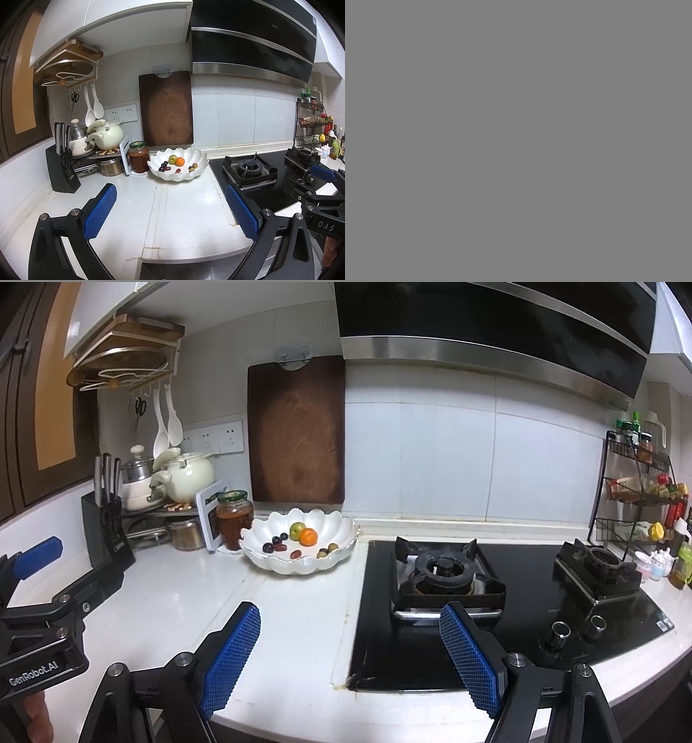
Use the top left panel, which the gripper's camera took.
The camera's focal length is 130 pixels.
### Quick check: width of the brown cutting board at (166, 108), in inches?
Around 10.5 inches

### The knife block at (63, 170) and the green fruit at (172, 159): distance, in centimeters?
Around 53.9 centimeters

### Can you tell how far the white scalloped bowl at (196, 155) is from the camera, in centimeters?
Around 68.7 centimeters

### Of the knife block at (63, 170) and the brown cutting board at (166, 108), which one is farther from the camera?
The brown cutting board

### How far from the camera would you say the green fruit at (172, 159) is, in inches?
Around 26.6 inches

